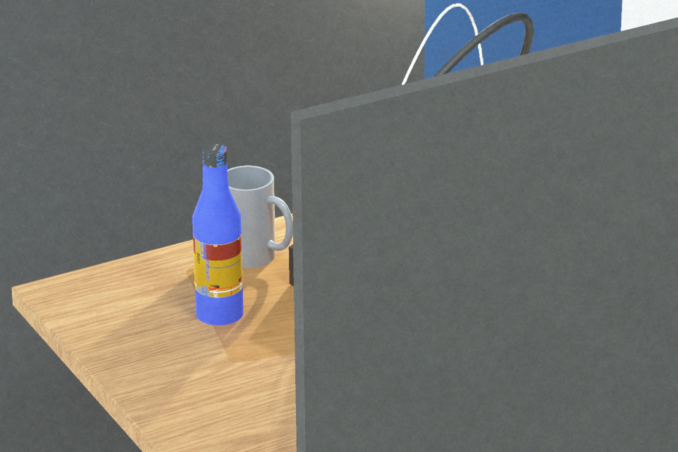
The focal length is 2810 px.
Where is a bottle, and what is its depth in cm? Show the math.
Position in the image: (217, 244)
Endpoints: (214, 144), (220, 325)
Apparent size = √((220 − 214)² + (325 − 144)²) = 181 px
Physical size ≈ 23.7 cm
Distance = focal length × physical size ÷ apparent size = 2810 × 23.7 ÷ 181 = 367.9 cm
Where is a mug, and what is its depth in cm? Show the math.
Position in the image: (258, 214)
Endpoints: (254, 166), (270, 261)
Apparent size = √((270 − 254)² + (261 − 166)²) = 96 px
Physical size ≈ 12.6 cm
Distance = focal length × physical size ÷ apparent size = 2810 × 12.6 ÷ 96 = 368.8 cm
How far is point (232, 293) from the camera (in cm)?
350.2
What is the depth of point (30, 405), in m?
3.965
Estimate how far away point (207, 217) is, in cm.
345.1
